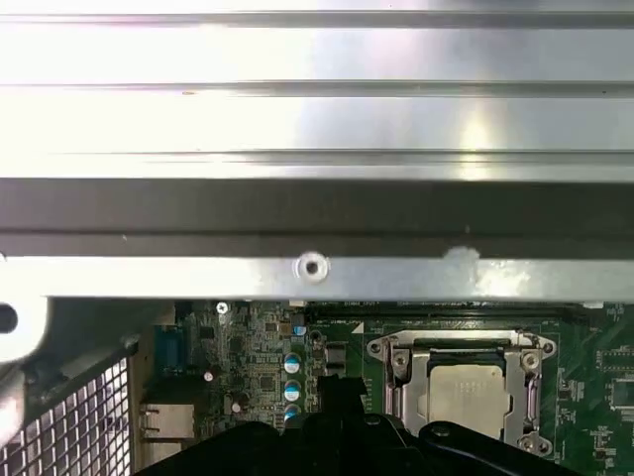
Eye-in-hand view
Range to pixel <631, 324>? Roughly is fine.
21 centimetres, roughly.
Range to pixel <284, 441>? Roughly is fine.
10 centimetres, roughly.
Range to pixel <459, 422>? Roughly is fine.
21 centimetres, roughly.
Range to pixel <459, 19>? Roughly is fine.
23 centimetres, roughly.
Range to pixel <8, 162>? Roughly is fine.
22 centimetres, roughly.
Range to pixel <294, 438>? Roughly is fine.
11 centimetres, roughly.
